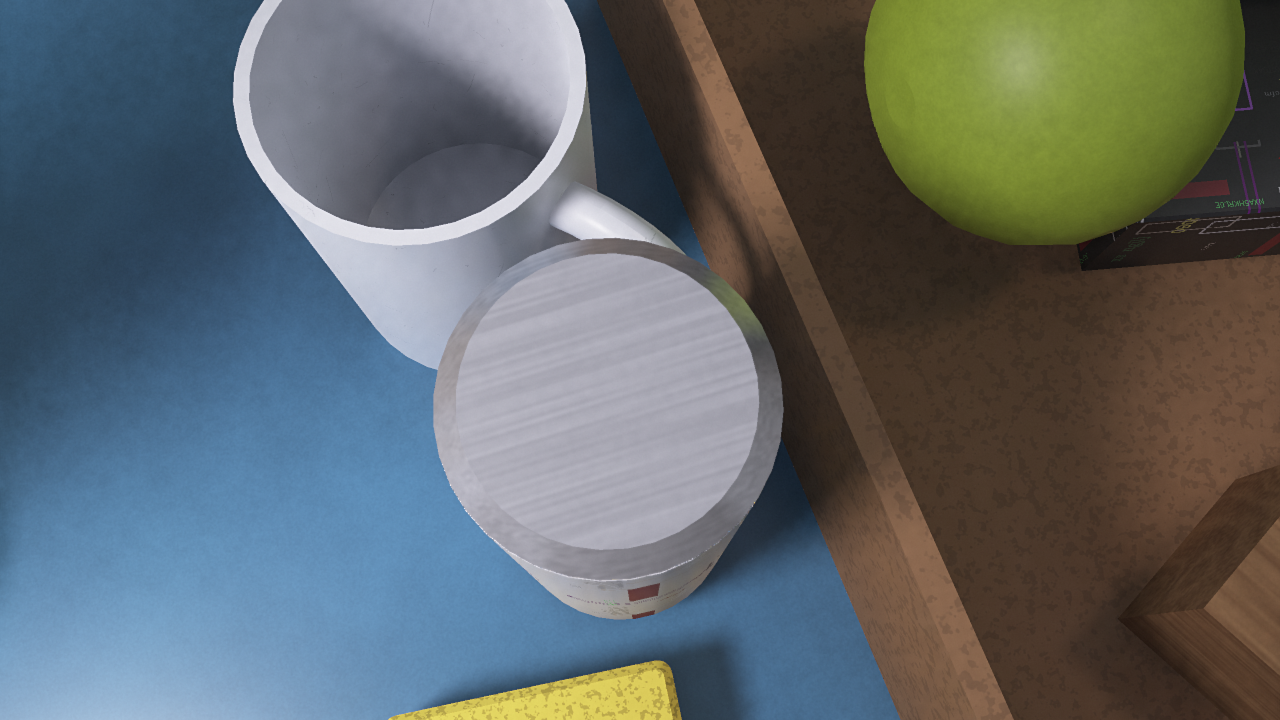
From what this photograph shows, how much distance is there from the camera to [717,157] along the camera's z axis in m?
0.268

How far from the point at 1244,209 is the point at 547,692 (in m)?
0.198

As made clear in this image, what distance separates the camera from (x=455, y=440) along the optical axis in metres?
0.181

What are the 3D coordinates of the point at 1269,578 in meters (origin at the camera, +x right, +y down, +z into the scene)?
(0.132, 0.046, 0.257)

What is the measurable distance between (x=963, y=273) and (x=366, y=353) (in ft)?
0.520

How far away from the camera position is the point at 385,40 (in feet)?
0.895

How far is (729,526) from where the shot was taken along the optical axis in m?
0.180

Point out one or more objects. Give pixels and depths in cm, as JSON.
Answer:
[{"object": "can", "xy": [609, 420], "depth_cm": 18.1}]

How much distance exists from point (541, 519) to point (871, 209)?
0.181m

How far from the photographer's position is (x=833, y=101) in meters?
0.337

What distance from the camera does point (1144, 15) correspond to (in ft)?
0.750

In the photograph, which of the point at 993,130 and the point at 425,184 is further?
the point at 425,184

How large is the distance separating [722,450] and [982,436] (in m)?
0.153

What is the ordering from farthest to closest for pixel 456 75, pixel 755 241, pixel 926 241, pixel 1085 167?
pixel 926 241 → pixel 456 75 → pixel 755 241 → pixel 1085 167

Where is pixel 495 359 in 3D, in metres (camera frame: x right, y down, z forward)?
(-0.022, 0.000, 0.183)

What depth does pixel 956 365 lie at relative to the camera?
0.318m

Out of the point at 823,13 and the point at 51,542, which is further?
the point at 823,13

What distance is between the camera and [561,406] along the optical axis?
0.595 feet
